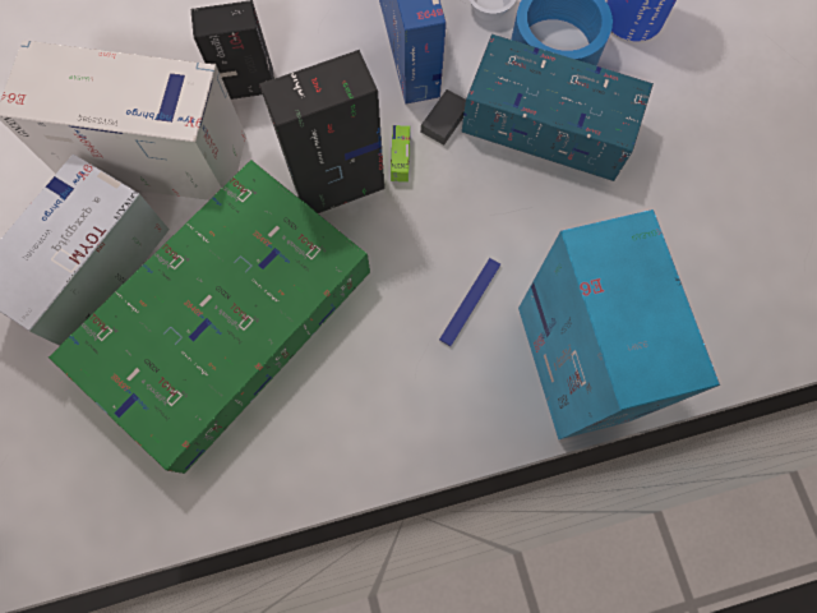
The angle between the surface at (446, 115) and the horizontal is 0 degrees.
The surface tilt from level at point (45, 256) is 0 degrees.
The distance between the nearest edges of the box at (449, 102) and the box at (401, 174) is 1 centimetre.
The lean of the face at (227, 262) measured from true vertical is 90 degrees.
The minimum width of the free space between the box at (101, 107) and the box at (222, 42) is 4 centimetres.
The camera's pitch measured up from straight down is 17 degrees.
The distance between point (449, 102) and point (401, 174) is 10 centimetres.
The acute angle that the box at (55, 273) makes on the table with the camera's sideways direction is 58 degrees.
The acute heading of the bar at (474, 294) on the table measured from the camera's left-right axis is 58 degrees.
